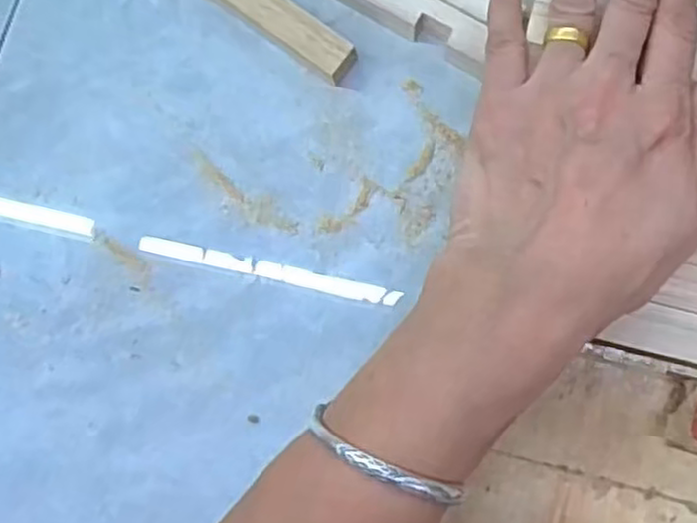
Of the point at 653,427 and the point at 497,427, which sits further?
the point at 653,427

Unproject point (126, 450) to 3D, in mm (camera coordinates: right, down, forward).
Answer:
(-98, 85, 356)

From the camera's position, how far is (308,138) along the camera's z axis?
14.21 inches

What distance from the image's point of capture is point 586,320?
229mm

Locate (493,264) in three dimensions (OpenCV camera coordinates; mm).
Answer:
(47, 1, 235)

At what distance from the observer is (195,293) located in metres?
0.36

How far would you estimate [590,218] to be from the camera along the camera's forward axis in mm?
231

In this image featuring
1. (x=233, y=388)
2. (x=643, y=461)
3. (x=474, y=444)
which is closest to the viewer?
(x=474, y=444)

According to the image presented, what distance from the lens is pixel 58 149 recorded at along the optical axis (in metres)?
0.38

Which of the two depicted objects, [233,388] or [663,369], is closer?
[663,369]

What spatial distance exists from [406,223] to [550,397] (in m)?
0.11

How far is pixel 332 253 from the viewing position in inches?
14.05

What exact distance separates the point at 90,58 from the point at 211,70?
2.36 inches

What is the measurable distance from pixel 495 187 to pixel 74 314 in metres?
0.22

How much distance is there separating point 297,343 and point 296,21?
152 mm

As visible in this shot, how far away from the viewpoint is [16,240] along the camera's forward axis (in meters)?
0.37

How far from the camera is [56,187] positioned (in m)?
0.38

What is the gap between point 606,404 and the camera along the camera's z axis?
29.6 centimetres

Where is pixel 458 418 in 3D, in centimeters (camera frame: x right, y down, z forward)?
(3.4, 4.7, 22.1)

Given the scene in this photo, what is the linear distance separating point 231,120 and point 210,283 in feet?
0.26

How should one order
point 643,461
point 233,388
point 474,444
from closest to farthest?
point 474,444
point 643,461
point 233,388

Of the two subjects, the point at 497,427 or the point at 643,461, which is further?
the point at 643,461

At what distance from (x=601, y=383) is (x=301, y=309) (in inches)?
5.51
